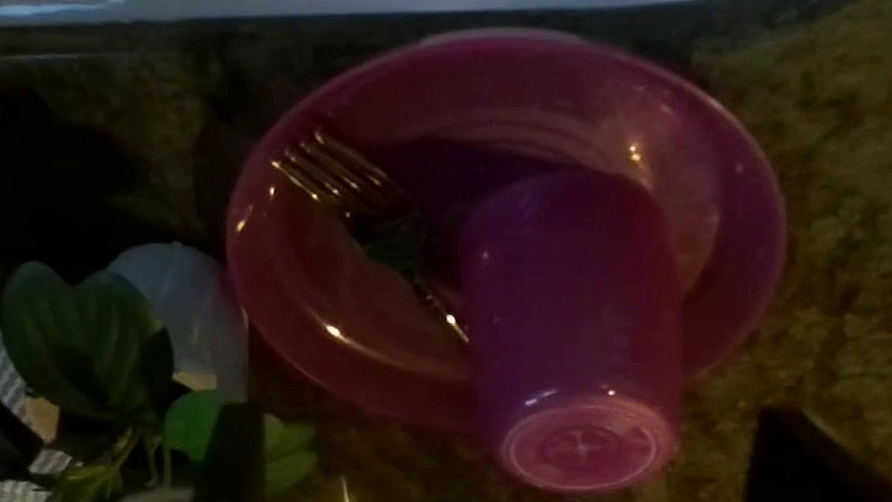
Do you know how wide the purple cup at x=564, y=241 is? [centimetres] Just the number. 6.4
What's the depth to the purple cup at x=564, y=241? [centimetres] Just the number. 27.7
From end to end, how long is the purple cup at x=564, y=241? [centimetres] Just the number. 10.1
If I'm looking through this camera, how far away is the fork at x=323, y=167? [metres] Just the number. 0.293
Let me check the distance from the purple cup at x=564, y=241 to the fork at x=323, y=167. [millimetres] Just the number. 80
